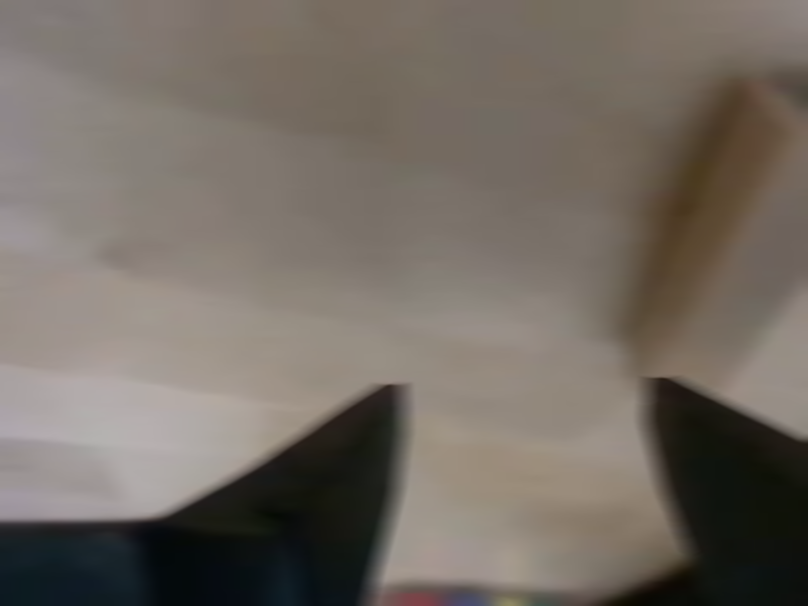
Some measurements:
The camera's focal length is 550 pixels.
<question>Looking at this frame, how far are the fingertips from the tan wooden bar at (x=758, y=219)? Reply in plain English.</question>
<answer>About 5cm from the tan wooden bar at (x=758, y=219).</answer>
